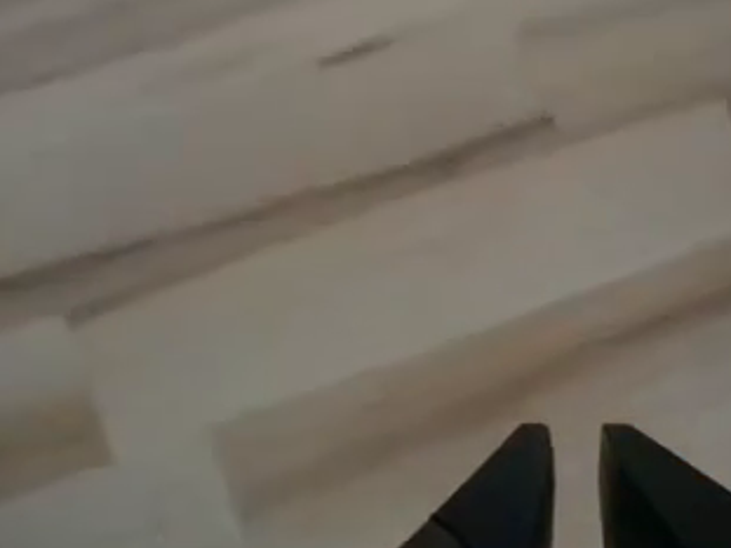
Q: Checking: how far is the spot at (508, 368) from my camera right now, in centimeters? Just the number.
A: 22.3
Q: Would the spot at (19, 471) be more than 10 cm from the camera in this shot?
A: yep
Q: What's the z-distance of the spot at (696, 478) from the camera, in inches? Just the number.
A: 3.1
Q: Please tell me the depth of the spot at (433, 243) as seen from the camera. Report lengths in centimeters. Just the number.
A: 23.1
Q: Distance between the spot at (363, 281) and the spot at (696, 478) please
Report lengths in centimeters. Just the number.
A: 16.0
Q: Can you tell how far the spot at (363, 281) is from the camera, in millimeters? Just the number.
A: 232
